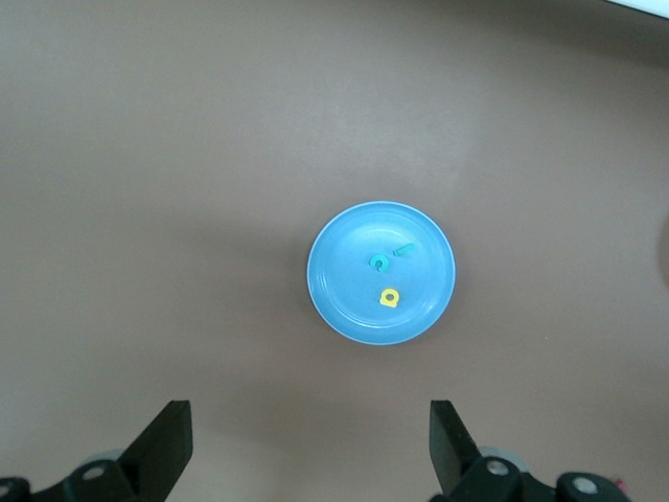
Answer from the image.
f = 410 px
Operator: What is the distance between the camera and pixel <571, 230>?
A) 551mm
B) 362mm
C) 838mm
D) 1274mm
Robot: A) 551mm
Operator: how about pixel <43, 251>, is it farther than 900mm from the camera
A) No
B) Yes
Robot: A) No
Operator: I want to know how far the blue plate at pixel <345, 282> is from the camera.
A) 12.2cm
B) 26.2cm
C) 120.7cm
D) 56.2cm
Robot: D) 56.2cm
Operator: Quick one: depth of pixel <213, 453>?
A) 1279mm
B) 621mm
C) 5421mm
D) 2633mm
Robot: B) 621mm
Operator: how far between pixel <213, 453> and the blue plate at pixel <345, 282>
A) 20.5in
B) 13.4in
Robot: B) 13.4in
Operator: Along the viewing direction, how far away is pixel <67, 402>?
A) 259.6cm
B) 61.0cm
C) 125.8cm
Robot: B) 61.0cm
